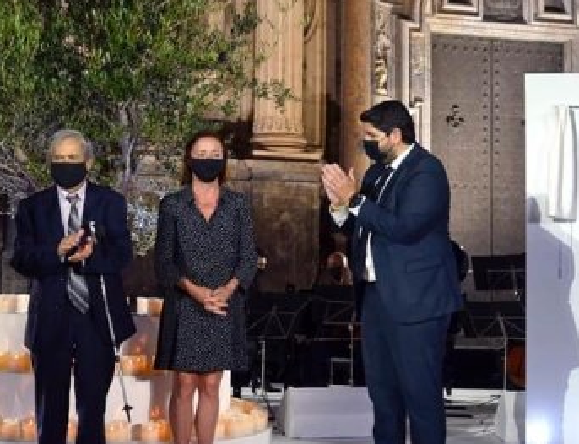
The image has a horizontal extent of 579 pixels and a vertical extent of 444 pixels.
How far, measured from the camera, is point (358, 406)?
31.0 ft

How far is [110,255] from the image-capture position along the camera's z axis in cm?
603

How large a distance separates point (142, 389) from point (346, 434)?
2.53m

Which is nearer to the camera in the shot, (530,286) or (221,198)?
(221,198)

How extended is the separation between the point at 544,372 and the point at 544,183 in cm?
122

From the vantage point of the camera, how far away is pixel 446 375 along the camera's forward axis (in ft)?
41.6

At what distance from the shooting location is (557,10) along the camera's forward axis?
20181 mm

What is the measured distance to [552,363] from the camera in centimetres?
824

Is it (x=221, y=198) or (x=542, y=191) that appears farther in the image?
(x=542, y=191)

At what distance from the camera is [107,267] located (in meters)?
6.01

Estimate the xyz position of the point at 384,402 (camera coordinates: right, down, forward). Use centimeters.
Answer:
(48, 91, 646)

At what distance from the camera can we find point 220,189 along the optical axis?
22.1 ft

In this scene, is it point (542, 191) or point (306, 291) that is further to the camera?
point (306, 291)

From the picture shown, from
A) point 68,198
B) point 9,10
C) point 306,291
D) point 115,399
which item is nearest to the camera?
point 68,198

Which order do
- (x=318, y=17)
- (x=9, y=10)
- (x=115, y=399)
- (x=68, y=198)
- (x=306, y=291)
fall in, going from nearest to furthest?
(x=68, y=198) → (x=115, y=399) → (x=9, y=10) → (x=306, y=291) → (x=318, y=17)

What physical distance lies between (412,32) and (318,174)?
13.0 feet

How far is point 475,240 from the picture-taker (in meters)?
19.4

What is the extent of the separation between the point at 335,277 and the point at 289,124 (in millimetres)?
2177

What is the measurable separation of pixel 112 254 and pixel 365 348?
1413mm

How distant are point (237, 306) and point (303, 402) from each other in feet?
9.30

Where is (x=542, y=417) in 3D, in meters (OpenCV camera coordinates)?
(1.62, 1.25, 8.23)

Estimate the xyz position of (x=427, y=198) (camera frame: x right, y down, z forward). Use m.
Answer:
(0.67, -0.12, 6.17)

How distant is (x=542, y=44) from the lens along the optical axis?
796 inches
